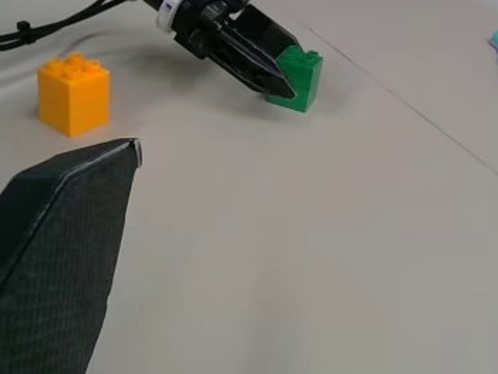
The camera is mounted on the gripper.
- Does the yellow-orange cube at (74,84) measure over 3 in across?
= No
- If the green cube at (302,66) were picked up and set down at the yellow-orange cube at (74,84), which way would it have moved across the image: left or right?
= left
